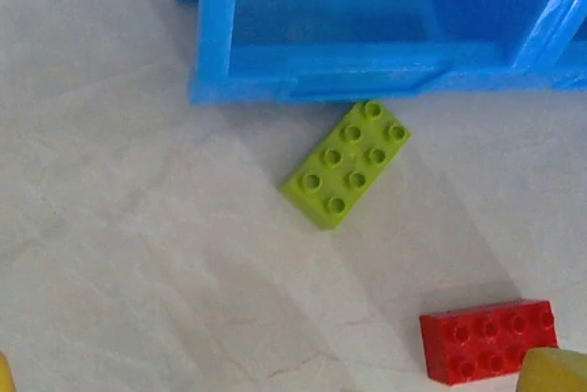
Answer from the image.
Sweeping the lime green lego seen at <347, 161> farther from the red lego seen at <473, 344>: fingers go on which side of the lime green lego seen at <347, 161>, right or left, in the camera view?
right
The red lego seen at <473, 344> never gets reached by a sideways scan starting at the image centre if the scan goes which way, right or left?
left
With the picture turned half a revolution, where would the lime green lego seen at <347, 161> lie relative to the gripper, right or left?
left
